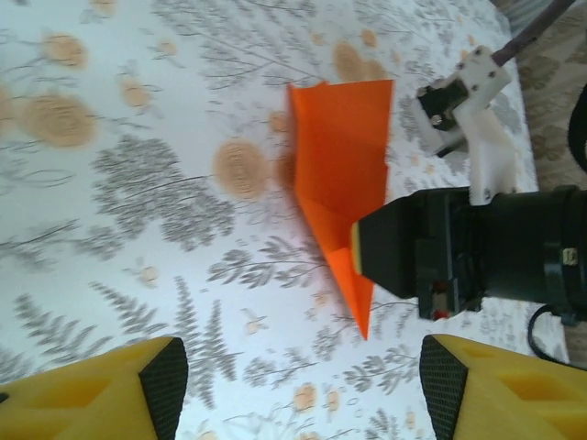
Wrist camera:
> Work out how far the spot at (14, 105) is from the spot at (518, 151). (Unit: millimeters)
673 millimeters
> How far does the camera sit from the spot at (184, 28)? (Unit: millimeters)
235 millimeters
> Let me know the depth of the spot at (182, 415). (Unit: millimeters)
193 millimeters
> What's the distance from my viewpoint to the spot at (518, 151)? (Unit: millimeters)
601 millimeters
